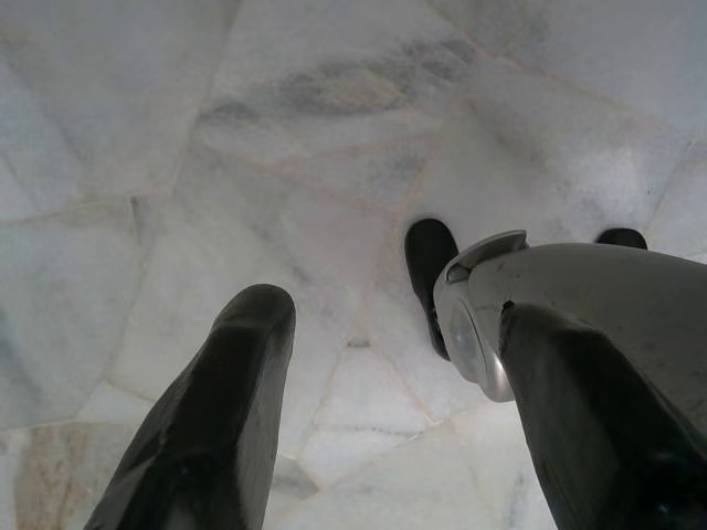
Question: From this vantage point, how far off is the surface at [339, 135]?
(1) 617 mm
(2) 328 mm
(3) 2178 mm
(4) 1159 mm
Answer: 1

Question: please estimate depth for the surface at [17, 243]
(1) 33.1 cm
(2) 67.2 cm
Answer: 2

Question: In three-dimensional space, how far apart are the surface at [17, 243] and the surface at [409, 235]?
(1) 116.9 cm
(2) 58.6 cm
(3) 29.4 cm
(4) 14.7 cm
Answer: 2

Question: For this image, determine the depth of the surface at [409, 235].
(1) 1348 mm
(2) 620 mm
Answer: 2

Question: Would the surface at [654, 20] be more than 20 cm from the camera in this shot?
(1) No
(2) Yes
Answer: 2

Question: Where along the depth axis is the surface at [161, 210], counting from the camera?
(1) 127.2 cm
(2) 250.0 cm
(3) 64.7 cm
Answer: 3

